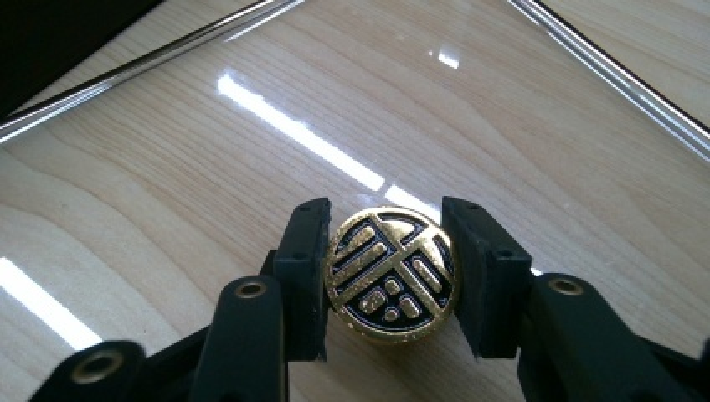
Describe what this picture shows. A black two-fingered gripper holds a round gold-and-black patterned object above a light wood-grain surface with bright reflections.
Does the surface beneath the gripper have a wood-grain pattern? Yes, it does.
What's the z-distance of the spot at pixel [131, 42] from the camera? About 14.9 cm from the camera.
Give the 3D distance separating the round black knob at [391, 275] and the spot at pixel [205, 124]. approx 9.6 cm
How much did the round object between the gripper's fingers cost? The photo doesn't show its price, so I can't tell.
Could you figure out which of the spot at pixel [488, 69] and the round black knob at [391, 275] is farther away? The spot at pixel [488, 69], I'd say.
Compute the depth of the spot at pixel [426, 64] in camera coordinates. Close to 14.6 cm.
